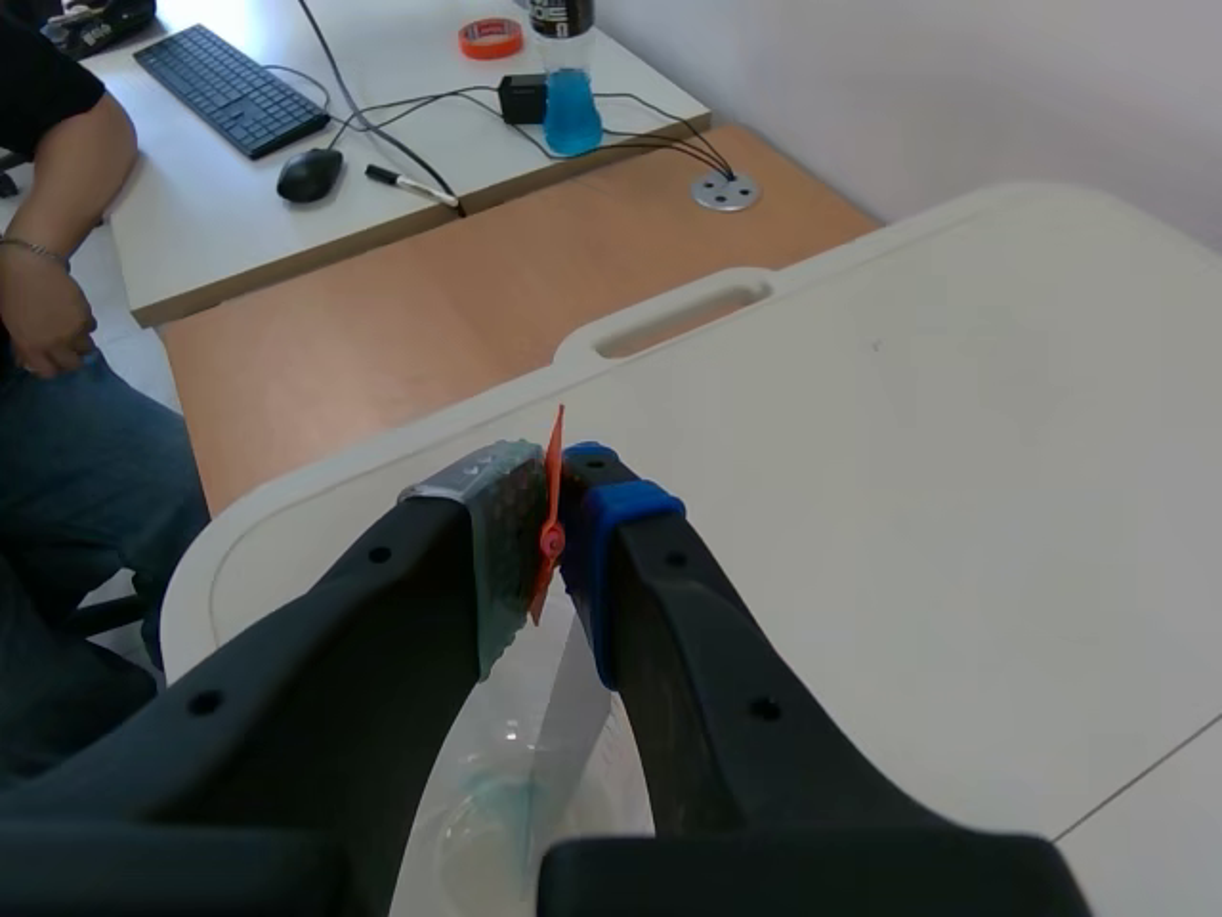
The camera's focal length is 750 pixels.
Looking from the bottom of the picture upward, is the handle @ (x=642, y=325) seen earlier than the blue solution?
Yes

If someone said the handle is farther from the camera than the blue solution, would they be wrong or right?
Wrong

Were the two exactly the same model, which would appear tinier in this gripper's view, the handle or the blue solution?
The blue solution

